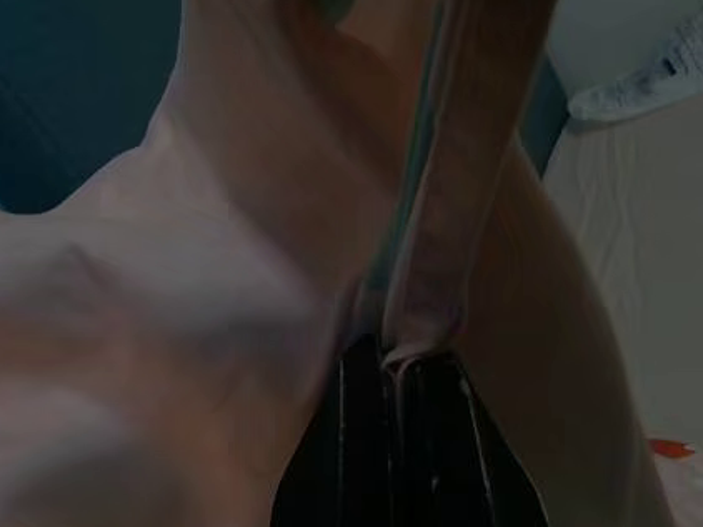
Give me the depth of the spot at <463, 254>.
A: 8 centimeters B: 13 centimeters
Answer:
A: 8 centimeters
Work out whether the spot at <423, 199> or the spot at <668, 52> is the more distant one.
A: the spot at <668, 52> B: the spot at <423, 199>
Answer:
A: the spot at <668, 52>
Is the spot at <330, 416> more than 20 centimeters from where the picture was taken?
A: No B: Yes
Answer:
A: No
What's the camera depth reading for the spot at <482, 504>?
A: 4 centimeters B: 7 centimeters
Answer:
B: 7 centimeters
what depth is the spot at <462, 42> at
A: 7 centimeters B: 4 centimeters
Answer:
A: 7 centimeters
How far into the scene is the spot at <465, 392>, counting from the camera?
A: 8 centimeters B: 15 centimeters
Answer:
A: 8 centimeters
